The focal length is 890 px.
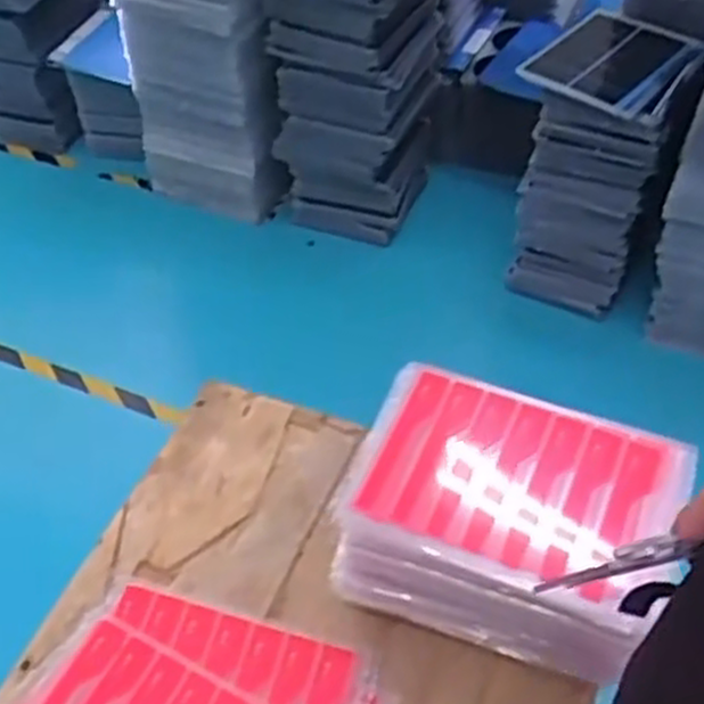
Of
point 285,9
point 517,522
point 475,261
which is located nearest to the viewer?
point 517,522

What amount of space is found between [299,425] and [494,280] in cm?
135.7

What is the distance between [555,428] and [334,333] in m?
1.554

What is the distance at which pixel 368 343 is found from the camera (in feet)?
7.859

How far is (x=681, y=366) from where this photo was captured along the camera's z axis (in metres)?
1.794

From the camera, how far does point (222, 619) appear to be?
0.828 metres

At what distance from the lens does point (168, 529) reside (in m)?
0.903

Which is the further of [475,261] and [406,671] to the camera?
[475,261]

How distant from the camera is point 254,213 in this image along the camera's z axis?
210.7 cm

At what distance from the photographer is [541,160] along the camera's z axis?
5.494ft

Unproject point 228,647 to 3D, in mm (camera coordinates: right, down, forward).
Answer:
(-113, 269, 811)

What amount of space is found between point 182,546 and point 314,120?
116.6cm

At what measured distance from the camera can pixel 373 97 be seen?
172.5 centimetres

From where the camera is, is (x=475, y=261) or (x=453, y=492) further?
(x=475, y=261)

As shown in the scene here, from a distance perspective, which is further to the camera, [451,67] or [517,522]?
[451,67]

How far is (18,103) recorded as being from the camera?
7.157 ft

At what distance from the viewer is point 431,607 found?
804 millimetres

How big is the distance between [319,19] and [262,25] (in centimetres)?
12.1

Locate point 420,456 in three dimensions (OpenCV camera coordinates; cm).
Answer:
(6.1, 9.4, 81.5)

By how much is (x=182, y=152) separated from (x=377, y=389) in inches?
33.56

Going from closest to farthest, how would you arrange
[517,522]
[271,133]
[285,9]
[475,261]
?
[517,522] → [285,9] → [271,133] → [475,261]

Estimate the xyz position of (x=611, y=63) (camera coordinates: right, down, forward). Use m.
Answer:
(0.460, -0.515, 1.628)

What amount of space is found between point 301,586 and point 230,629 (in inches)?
3.15
